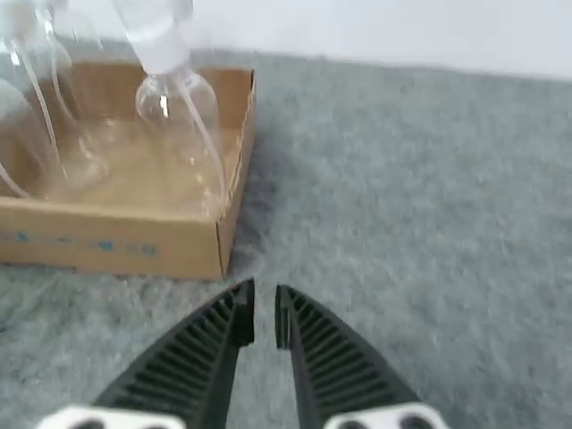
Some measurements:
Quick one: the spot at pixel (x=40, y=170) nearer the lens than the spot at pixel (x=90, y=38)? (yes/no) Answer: yes
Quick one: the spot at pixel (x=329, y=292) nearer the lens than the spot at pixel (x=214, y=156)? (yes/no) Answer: yes
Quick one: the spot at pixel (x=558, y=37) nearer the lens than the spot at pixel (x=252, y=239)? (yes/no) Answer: no
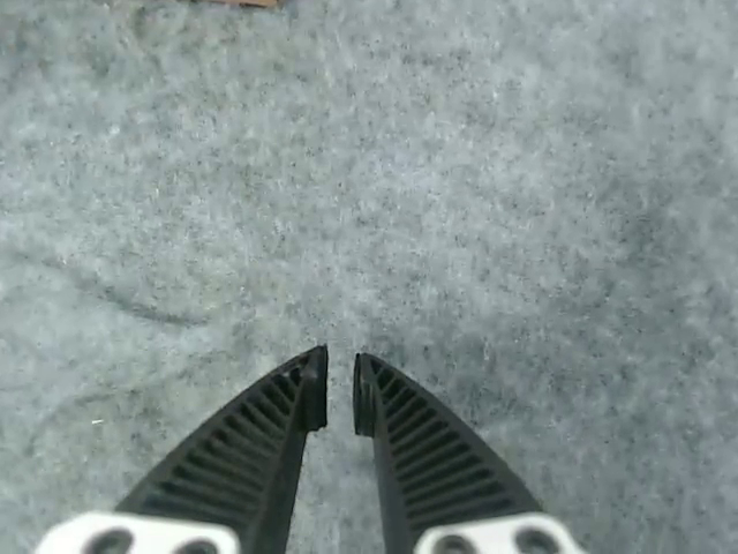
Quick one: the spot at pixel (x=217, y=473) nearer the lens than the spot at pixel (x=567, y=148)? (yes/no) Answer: yes
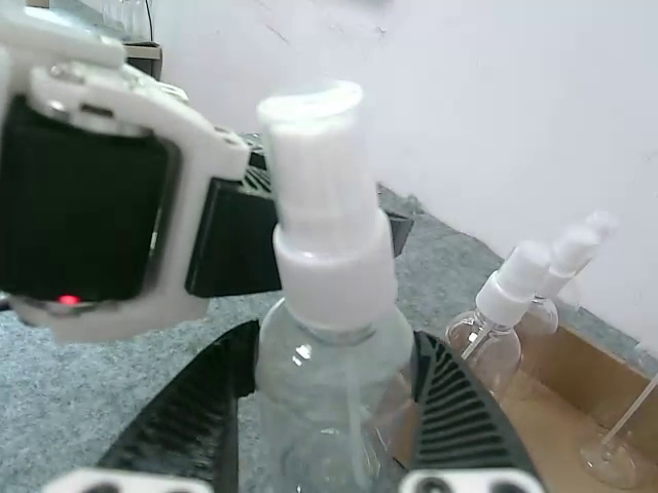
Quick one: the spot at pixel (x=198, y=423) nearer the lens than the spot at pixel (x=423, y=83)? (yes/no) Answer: yes
